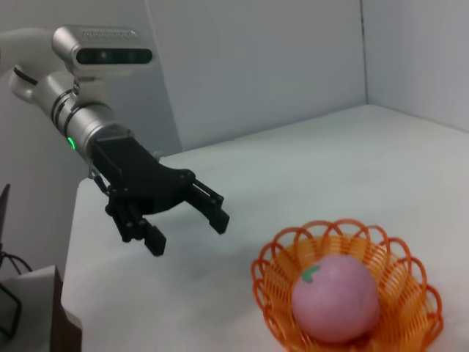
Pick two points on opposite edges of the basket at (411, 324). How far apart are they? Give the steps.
Actual size ≈ 12.9 cm
Edges: (253, 285), (429, 285)
Size in pixels = 429 - 253 = 176 px
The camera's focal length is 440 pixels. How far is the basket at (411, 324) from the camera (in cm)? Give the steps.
Depth = focal length × actual size / size in pixels = 440 × 12.9 / 176 = 32.2 cm
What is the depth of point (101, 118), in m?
0.473
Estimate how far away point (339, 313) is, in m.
0.311
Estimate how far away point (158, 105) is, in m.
0.934
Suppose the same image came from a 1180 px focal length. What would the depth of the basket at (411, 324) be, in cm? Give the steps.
Depth = focal length × actual size / size in pixels = 1180 × 12.9 / 176 = 86.5 cm
